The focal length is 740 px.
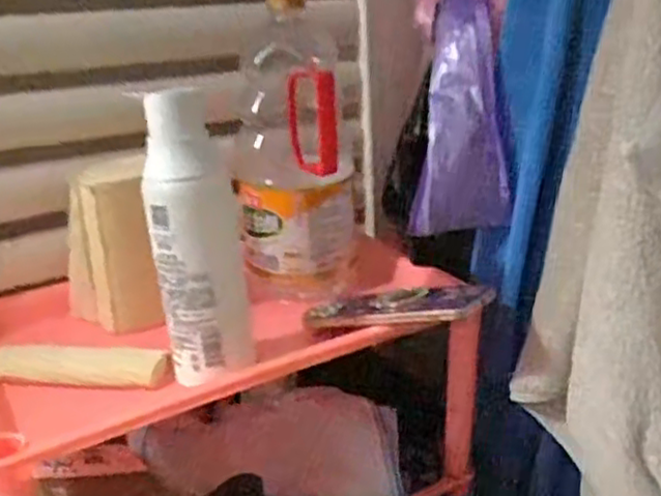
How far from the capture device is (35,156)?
0.73 metres

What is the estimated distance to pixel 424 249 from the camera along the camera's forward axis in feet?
2.81

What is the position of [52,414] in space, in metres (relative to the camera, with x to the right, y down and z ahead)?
(-0.226, 0.136, 0.609)

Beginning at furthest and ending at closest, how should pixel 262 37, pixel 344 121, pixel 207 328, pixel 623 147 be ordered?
pixel 344 121 > pixel 262 37 > pixel 207 328 > pixel 623 147

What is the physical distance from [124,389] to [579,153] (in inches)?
16.13

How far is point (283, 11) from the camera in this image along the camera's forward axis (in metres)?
0.73

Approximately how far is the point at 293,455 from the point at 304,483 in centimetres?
2.8

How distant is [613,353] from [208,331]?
306mm

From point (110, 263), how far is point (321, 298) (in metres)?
0.20

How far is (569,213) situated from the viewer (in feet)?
1.97

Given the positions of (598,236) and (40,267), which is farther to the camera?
(40,267)

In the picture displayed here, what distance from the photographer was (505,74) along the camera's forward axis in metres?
0.77

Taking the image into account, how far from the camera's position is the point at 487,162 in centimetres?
73.6

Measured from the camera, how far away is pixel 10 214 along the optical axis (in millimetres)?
733

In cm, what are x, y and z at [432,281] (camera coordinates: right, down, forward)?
(10.3, 3.3, 74.3)

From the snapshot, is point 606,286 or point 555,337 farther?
point 555,337

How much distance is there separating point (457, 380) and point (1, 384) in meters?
0.39

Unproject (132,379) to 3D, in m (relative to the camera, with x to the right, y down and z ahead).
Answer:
(-0.159, 0.106, 0.600)

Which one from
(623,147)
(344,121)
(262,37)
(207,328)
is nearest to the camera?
(623,147)

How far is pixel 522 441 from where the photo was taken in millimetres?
679

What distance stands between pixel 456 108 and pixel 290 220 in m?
0.19

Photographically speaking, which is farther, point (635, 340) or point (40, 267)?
point (40, 267)

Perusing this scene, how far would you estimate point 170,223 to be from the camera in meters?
0.55
